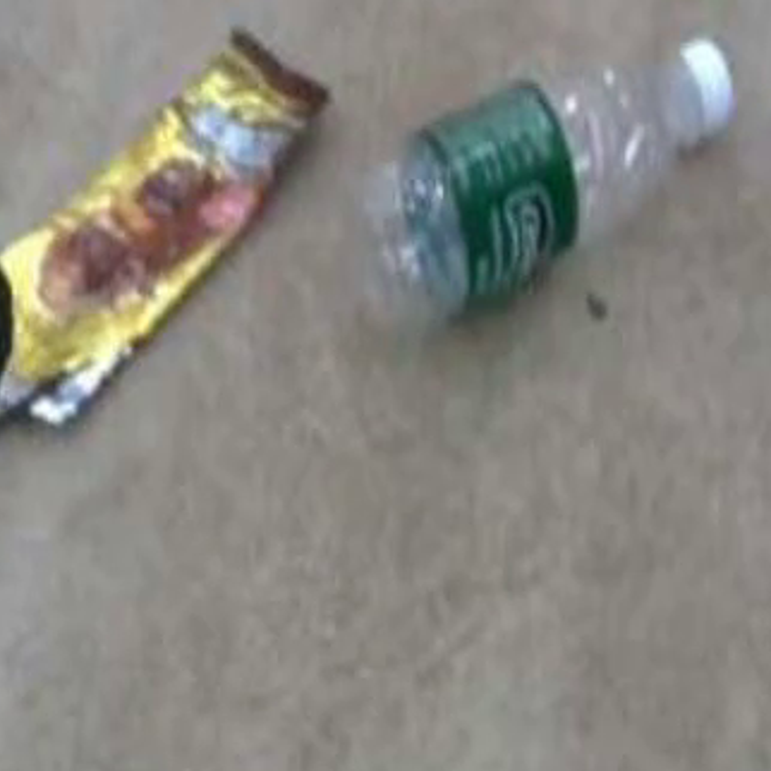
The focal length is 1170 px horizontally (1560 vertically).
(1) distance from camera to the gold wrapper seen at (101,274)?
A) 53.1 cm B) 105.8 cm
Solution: A
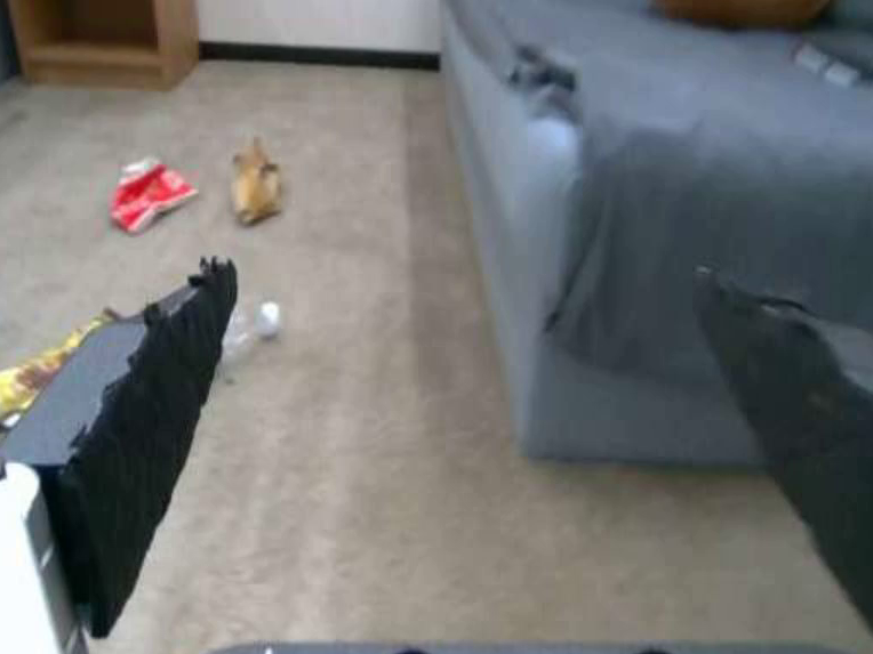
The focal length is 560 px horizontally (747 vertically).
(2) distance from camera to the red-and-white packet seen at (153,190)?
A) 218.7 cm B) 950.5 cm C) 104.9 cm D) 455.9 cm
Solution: C
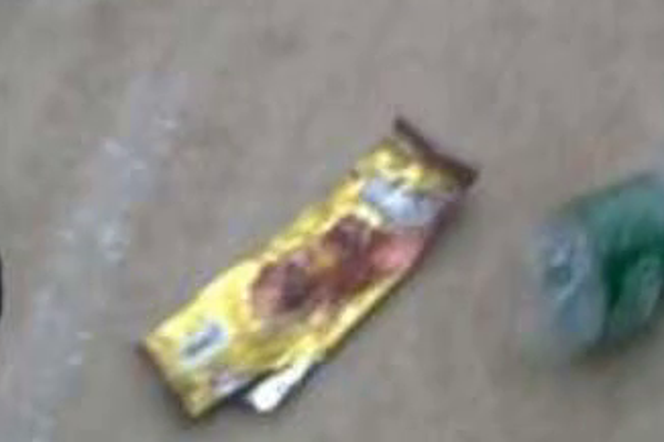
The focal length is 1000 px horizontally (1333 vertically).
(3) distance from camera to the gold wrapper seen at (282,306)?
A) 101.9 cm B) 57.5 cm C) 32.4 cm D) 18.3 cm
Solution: B
